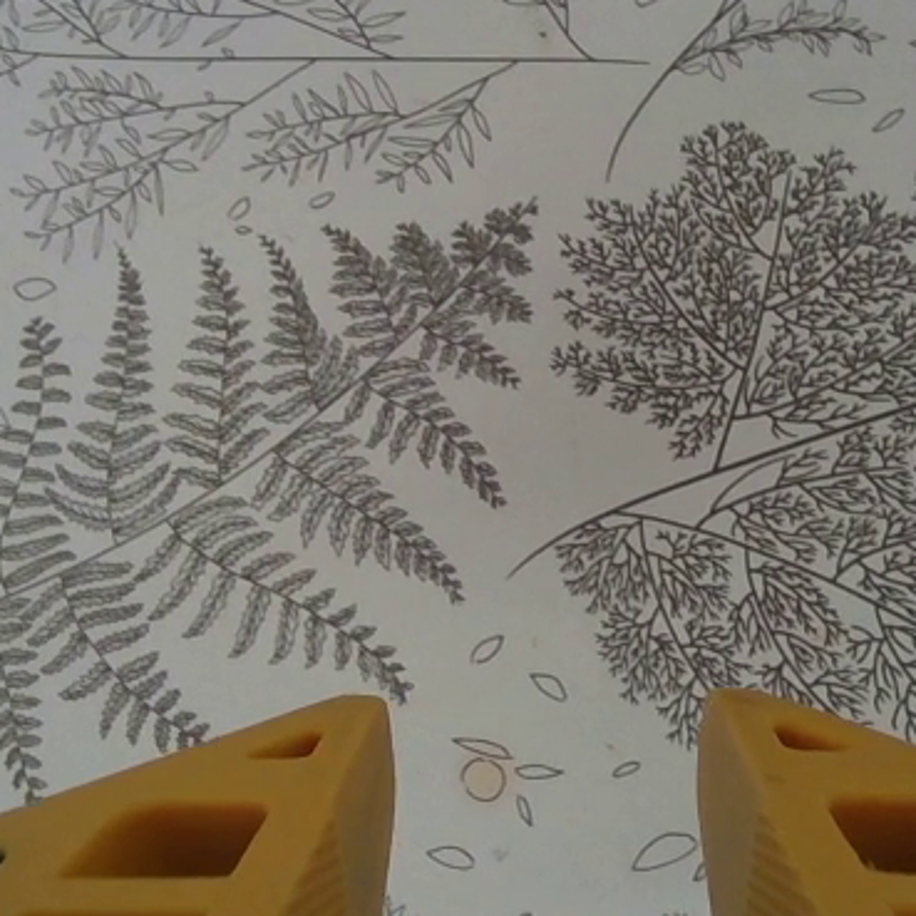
Please estimate how far the flowered table cloth at [529, 266] lies ahead of the gripper tips along its pointing axis. Report lengths in centimeters.
Answer:
about 9.8 centimetres
What left/right and up/down correction puts the flowered table cloth at [529, 266] dead ahead of the jaws (centimeters)?
Answer:
left 0.3 centimetres and up 1.4 centimetres
